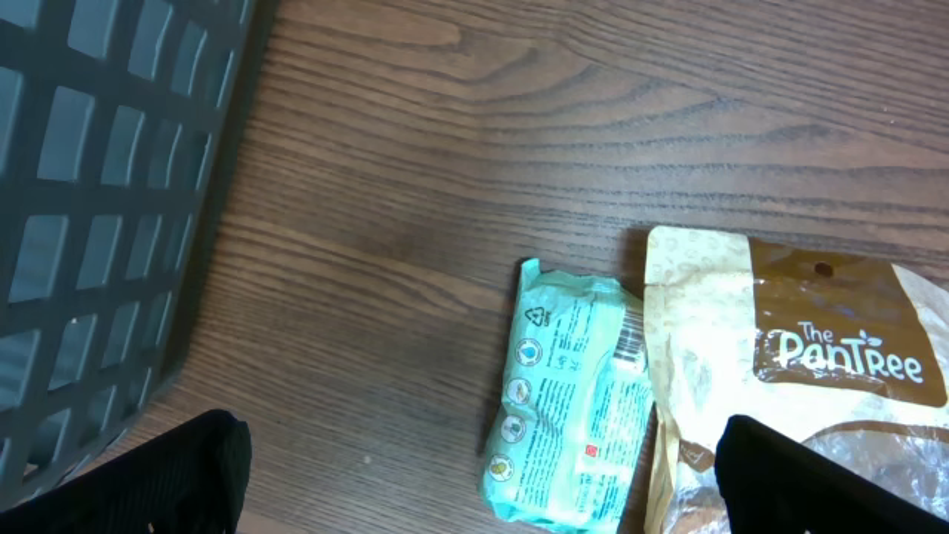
How much reach is still needed along the approach axis to get level with the teal packet, in millimetres? 99
Sideways distance, fingertips to the brown pouch, in millimetres? Use signs: + is right. 134
How far sideways must you move the gripper to be aligned with the label @ (841, 334), in millimetres? Positive means right. 151
From the fingertips, how far forward (along the gripper axis) is the label @ (841, 334), in millimetres? 94
